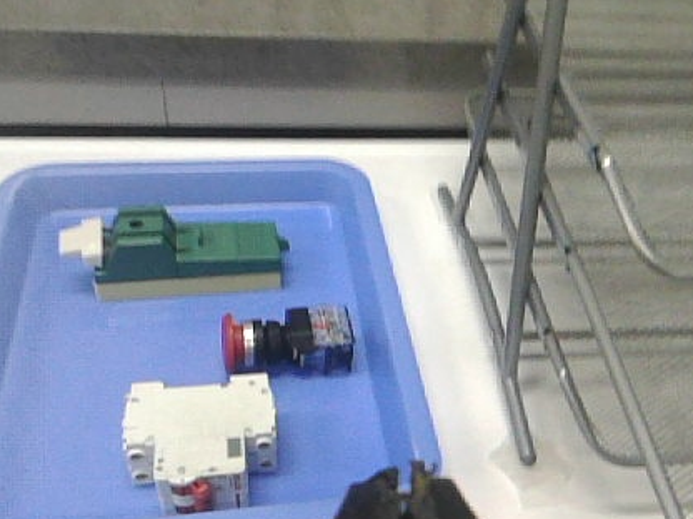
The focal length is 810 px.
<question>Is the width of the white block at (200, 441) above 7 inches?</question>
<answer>No.</answer>
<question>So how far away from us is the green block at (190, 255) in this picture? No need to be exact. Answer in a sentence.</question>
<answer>I'd estimate 20 inches.</answer>
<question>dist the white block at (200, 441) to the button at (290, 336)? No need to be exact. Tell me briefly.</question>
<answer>Roughly 4 inches.</answer>
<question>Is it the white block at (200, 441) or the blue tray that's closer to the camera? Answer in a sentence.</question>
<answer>The white block is closer to the camera.</answer>
